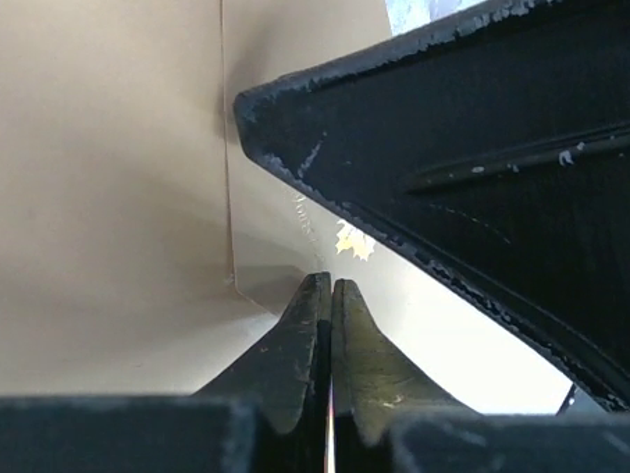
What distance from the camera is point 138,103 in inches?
4.25

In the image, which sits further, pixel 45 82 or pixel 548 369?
pixel 548 369

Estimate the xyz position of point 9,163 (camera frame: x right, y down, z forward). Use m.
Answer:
(-0.050, -0.012, 0.099)

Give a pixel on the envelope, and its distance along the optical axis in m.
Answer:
(7,120), 0.096 m

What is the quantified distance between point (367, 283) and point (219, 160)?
6.3 cm

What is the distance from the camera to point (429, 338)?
0.197m

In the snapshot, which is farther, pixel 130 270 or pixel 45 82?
pixel 130 270

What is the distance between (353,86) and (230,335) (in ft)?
0.232

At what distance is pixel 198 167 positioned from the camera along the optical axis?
12.0 cm

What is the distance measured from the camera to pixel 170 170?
117 mm

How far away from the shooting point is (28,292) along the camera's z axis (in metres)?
0.110

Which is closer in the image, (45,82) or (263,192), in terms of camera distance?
(45,82)

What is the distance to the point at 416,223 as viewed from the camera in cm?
9.9

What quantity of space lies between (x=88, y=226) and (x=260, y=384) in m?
0.050

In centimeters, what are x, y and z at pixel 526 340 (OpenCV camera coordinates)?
(3.1, 1.5, 8.9)

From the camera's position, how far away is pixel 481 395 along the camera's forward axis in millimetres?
237

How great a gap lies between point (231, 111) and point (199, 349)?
5.6cm

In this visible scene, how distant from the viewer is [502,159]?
0.289 ft
